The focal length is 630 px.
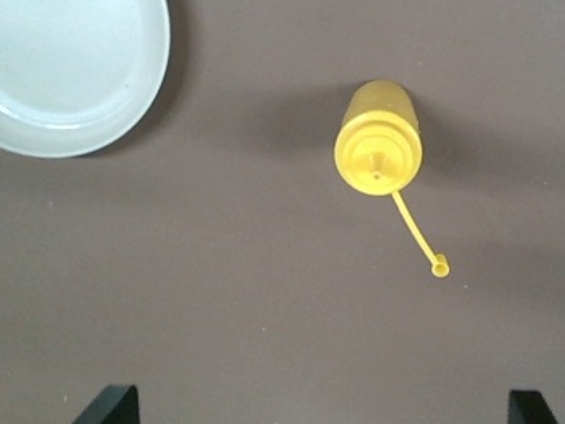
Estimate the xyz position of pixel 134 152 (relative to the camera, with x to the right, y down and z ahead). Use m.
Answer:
(-0.115, -0.047, 0.513)

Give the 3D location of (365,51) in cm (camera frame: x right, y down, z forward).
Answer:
(6.0, -11.7, 45.1)

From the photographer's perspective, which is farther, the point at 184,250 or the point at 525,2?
the point at 184,250

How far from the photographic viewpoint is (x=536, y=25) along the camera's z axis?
0.42 metres

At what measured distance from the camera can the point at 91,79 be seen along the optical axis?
0.49 m

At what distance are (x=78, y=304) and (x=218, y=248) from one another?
13.7cm

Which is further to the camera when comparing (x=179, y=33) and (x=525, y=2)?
(x=179, y=33)

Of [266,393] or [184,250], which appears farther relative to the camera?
[266,393]

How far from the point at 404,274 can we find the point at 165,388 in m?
0.24

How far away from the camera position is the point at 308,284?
20.72 inches

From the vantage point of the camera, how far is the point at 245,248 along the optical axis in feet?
1.72

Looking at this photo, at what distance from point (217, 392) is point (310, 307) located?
0.12 metres

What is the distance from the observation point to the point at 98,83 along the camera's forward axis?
1.604 feet

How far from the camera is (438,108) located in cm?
45.4

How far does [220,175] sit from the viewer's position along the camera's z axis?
0.51 meters

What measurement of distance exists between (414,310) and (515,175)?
0.460 feet

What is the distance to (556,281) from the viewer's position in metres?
0.49

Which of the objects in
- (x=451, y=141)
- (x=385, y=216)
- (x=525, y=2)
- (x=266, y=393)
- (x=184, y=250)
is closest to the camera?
(x=525, y=2)

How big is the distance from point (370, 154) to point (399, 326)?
0.24 m

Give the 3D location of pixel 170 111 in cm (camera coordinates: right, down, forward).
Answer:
(-8.5, -7.7, 49.6)

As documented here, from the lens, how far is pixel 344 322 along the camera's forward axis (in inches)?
20.98

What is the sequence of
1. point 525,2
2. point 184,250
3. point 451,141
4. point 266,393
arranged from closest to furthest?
point 525,2 → point 451,141 → point 184,250 → point 266,393

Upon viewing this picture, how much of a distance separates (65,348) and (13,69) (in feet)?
0.80
